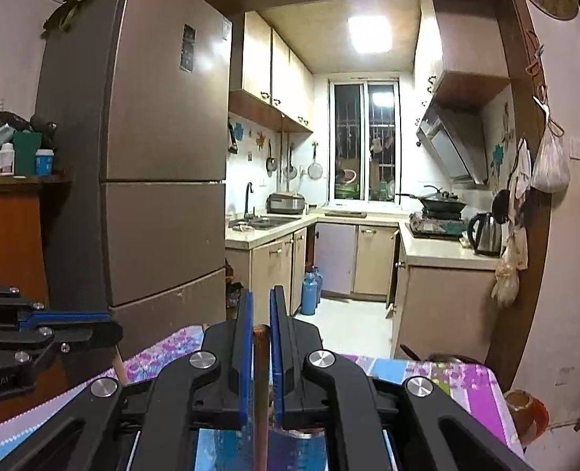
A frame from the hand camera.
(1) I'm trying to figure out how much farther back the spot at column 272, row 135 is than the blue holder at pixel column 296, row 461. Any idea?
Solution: approximately 2912 mm
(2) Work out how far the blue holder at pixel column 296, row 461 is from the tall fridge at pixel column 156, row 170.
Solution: approximately 835 mm
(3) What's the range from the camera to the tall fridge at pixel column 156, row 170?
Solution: approximately 875 mm
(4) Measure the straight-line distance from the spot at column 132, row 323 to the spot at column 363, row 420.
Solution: approximately 937 mm
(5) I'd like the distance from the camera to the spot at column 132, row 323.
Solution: approximately 836 mm
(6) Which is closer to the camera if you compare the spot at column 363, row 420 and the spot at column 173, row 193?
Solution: the spot at column 363, row 420
